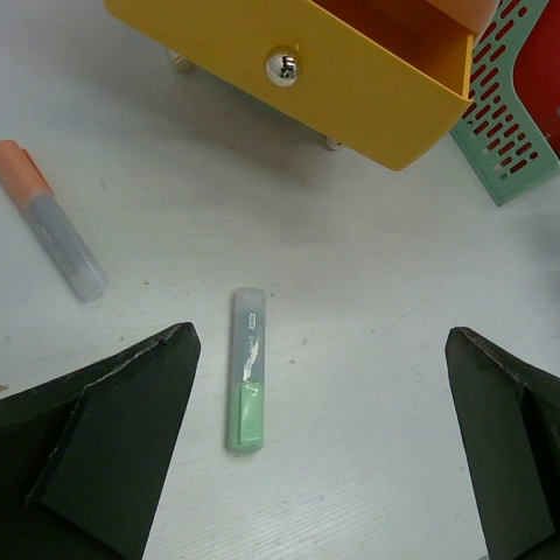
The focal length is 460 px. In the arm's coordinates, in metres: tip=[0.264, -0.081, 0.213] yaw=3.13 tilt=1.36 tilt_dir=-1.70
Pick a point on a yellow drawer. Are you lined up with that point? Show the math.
Yellow drawer: at (383, 84)
Where the gripper would land if it went straight down: (195, 422)
Gap right in the picture ≈ 0.055 m
Gap up in the picture ≈ 0.181 m
Picture right, in the arm's axes = (cos(yaw), sin(yaw)) = (cos(3.13), sin(3.13)) = (-1.000, 0.012)
Picture up, in the arm's axes = (-sin(yaw), cos(yaw)) = (-0.012, -1.000)
Move = gap right × picture right + gap up × picture up = 0.055 × (-1.000, 0.012) + 0.181 × (-0.012, -1.000) = (-0.057, -0.180) m
Target = tip + move = (0.264, -0.081) + (-0.057, -0.180) = (0.207, -0.261) m
Length of the move = √((-0.057)² + (-0.180)²) = 0.189 m
Lined up (within 0.02 m)? 0.189 ≥ 0.02, so no
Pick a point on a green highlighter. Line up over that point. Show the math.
Green highlighter: at (247, 338)
Where the gripper would land if it went straight down: (195, 422)
Gap right in the picture ≈ 0.027 m
Gap up in the picture ≈ 0.059 m
Picture right, in the arm's axes = (cos(yaw), sin(yaw)) = (cos(3.13), sin(3.13)) = (-1.000, 0.012)
Picture up, in the arm's axes = (-sin(yaw), cos(yaw)) = (-0.012, -1.000)
Move = gap right × picture right + gap up × picture up = 0.027 × (-1.000, 0.012) + 0.059 × (-0.012, -1.000) = (-0.028, -0.059) m
Target = tip + move = (0.264, -0.081) + (-0.028, -0.059) = (0.236, -0.140) m
Length of the move = √((-0.028)² + (-0.059)²) = 0.065 m
Lined up before moving (within 0.02 m)? 0.065 ≥ 0.02, so no
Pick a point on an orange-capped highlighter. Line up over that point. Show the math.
Orange-capped highlighter: at (12, 162)
Where the gripper would land if it went straight down: (195, 422)
Gap right in the picture ≈ -0.143 m
Gap up in the picture ≈ 0.148 m
Picture right, in the arm's axes = (cos(yaw), sin(yaw)) = (cos(3.13), sin(3.13)) = (-1.000, 0.012)
Picture up, in the arm's axes = (-sin(yaw), cos(yaw)) = (-0.012, -1.000)
Move = gap right × picture right + gap up × picture up = -0.143 × (-1.000, 0.012) + 0.148 × (-0.012, -1.000) = (0.141, -0.150) m
Target = tip + move = (0.264, -0.081) + (0.141, -0.150) = (0.405, -0.231) m
Length of the move = √(0.141² + (-0.150)²) = 0.206 m
Lined up before moving (within 0.02 m)? 0.206 ≥ 0.02, so no
